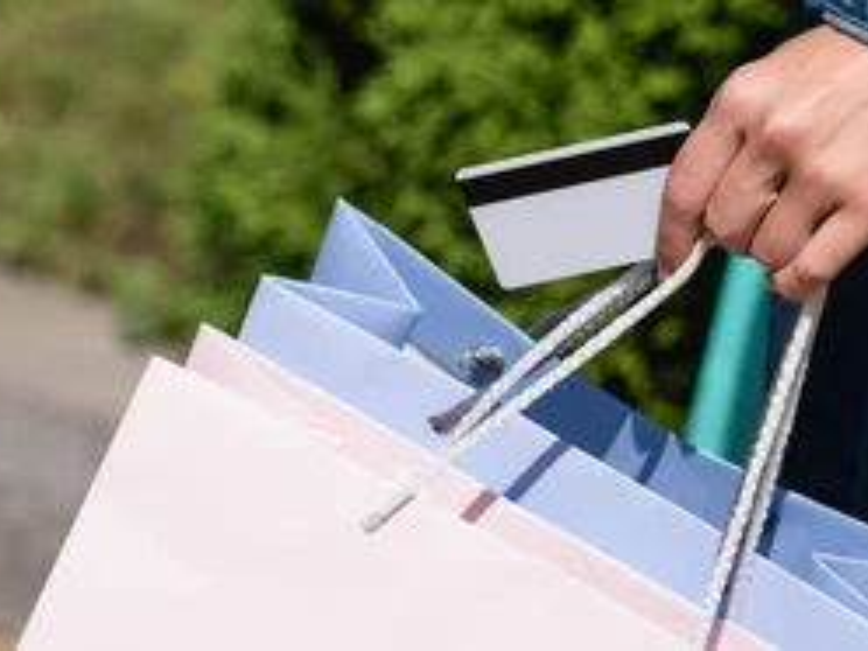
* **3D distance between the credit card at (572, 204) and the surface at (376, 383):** 0.09 m.
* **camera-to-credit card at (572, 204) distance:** 1.37 m.
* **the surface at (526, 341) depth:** 1.40 m.
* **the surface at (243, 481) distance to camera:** 1.32 m.
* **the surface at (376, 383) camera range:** 1.35 m.
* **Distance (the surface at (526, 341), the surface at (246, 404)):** 0.12 m.
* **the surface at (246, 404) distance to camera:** 1.32 m.
